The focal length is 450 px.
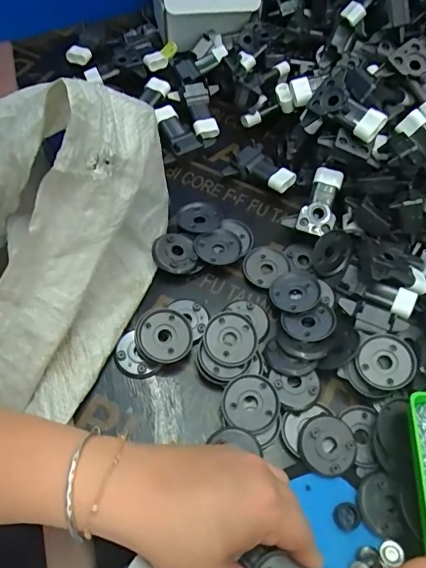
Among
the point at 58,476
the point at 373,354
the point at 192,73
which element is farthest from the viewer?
the point at 192,73

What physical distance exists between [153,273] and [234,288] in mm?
73

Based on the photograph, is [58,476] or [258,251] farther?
[258,251]

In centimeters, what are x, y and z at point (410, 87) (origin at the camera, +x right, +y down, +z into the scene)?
(17.3, -17.1, 39.1)

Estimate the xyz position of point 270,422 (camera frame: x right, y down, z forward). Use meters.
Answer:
(0.043, 0.103, 0.331)

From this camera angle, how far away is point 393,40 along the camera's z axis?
41.3 cm

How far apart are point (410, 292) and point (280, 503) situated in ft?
0.720

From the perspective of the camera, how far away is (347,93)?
1.264 feet

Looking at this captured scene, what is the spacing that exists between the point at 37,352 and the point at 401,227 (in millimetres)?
316

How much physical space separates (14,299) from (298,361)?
216 mm

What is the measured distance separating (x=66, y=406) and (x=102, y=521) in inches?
4.54

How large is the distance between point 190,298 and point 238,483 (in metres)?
0.179

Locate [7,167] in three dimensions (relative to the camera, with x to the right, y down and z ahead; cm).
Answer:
(-15.8, -9.0, 34.5)

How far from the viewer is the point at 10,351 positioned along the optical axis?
1.082ft

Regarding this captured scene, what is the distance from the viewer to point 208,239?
409 millimetres

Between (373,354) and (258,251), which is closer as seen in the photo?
(373,354)

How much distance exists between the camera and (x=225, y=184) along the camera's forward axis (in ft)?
1.496

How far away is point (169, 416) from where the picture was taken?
339mm

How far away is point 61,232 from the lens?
303 mm

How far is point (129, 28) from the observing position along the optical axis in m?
0.563

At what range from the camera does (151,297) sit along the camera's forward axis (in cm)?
38.3

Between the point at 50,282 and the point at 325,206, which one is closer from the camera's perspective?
the point at 50,282

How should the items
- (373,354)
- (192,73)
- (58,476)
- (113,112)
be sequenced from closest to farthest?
(58,476), (113,112), (373,354), (192,73)
